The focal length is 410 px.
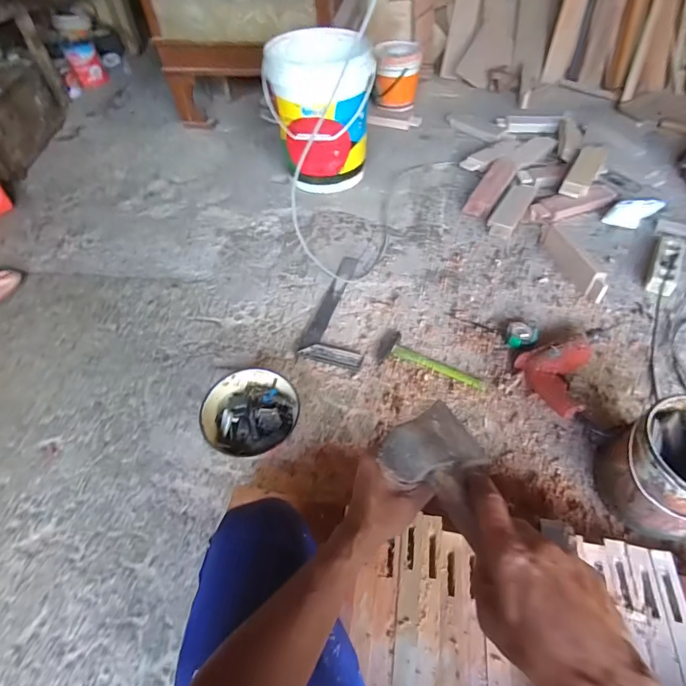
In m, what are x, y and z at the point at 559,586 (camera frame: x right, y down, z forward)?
(0.145, 0.164, 0.271)

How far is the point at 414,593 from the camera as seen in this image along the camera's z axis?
0.538 metres

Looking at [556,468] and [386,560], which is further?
[556,468]

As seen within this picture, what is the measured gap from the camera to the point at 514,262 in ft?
3.695

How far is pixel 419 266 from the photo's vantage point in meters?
1.119

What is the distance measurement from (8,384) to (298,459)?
0.700 m

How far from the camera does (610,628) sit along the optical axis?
0.258 metres

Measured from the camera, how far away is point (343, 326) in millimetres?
1009

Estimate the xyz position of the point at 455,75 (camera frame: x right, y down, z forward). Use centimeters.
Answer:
(49.0, -116.6, 185.3)

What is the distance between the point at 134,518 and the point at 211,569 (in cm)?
37.9

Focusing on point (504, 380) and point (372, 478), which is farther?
point (504, 380)

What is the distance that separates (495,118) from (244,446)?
1.546 m

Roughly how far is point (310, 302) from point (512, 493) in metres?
0.633

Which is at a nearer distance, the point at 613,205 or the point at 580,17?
the point at 613,205

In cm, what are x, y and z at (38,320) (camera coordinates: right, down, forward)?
(-76.7, -5.4, 104.7)

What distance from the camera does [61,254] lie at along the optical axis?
48.90 inches

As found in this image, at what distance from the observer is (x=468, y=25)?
6.117 feet

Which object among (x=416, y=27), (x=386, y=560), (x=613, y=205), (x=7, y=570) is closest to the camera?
(x=386, y=560)

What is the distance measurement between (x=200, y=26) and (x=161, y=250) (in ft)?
2.674

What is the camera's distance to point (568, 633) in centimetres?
25.1

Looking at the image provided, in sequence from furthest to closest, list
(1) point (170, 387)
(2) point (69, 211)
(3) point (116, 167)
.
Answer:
(3) point (116, 167)
(2) point (69, 211)
(1) point (170, 387)

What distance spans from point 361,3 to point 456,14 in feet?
1.389

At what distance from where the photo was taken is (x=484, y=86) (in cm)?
179.0
